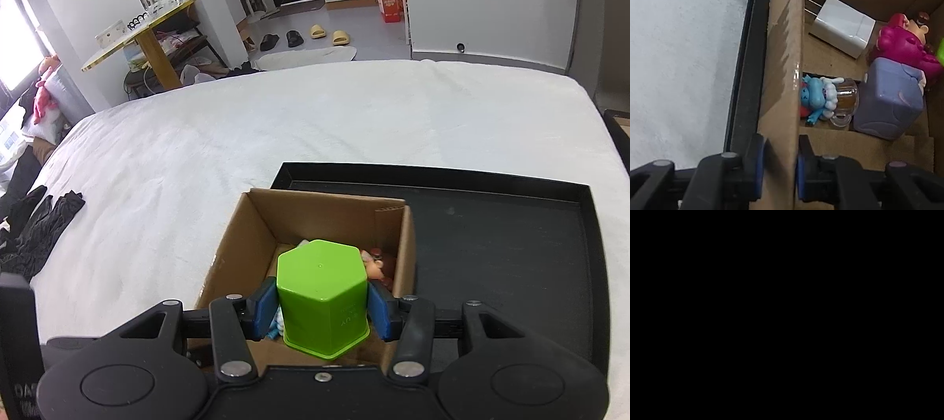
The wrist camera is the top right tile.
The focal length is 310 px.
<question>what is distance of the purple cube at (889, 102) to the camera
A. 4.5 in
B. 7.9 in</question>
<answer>B.</answer>
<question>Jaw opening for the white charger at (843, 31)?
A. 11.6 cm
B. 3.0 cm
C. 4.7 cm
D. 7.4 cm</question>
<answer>C.</answer>
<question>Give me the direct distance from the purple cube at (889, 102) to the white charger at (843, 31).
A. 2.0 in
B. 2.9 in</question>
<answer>B.</answer>
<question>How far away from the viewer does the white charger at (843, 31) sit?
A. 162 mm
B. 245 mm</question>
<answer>B.</answer>
